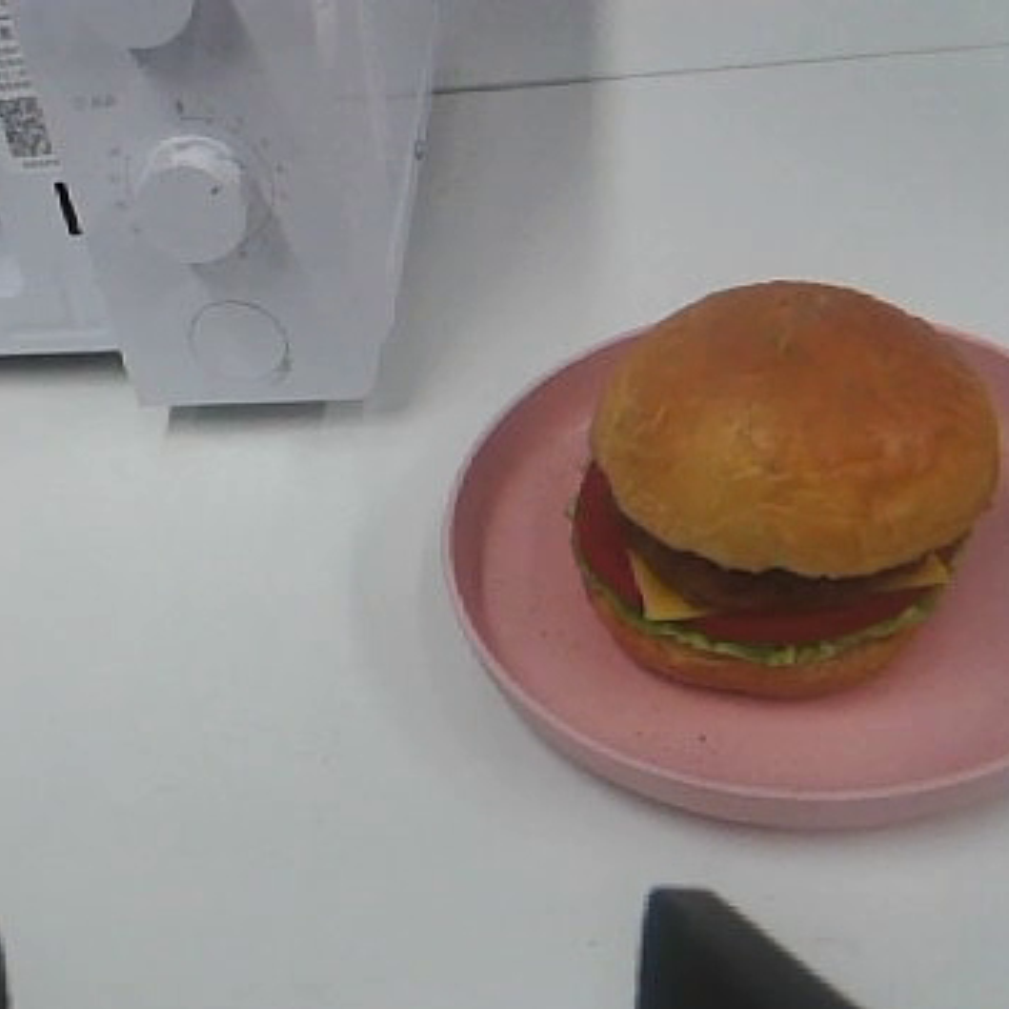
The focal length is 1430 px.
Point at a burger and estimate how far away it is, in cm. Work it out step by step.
Location: (793, 473)
Opposite edges: (684, 679), (869, 298)
Span in pixels = √((869 - 684)² + (679 - 298)²) = 424 px
Physical span ≈ 11.4 cm
Distance from the camera = focal length · physical span / span in pixels = 1430 · 11.4 / 424 = 38.4 cm
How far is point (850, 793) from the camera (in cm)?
37.3
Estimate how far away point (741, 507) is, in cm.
36.7
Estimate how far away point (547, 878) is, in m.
0.40
